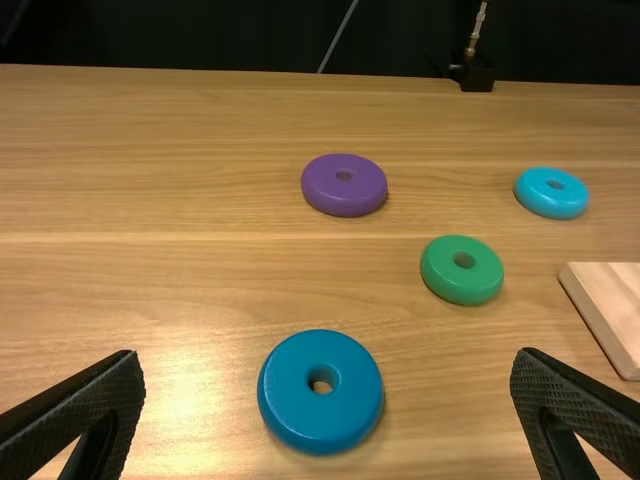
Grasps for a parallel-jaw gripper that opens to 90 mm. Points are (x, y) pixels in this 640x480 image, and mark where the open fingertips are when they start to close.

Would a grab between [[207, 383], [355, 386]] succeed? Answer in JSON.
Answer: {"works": false, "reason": "finger_hits_object"}

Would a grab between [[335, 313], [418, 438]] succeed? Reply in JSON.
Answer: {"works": false, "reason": "slips"}

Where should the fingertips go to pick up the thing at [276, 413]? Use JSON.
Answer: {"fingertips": [[240, 383], [400, 404]]}

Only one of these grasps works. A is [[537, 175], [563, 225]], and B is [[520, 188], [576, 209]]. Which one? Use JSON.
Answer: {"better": "A", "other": "too_narrow"}

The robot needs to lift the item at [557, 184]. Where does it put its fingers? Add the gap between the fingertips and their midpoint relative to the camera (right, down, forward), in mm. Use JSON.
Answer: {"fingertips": [[504, 181], [594, 217]], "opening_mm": 83, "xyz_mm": [210, -37, 364]}

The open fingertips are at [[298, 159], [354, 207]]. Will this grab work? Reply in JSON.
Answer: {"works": false, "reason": "finger_hits_object"}

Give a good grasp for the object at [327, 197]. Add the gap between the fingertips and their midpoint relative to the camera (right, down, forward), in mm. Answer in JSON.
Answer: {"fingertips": [[293, 184], [393, 195]], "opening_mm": 90, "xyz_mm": [18, -43, 353]}

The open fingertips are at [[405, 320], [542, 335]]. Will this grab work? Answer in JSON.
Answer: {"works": false, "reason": "misses"}

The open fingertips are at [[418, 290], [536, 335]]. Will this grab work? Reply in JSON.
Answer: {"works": false, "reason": "slips"}

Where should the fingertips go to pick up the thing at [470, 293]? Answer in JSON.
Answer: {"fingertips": [[407, 254], [512, 298]]}

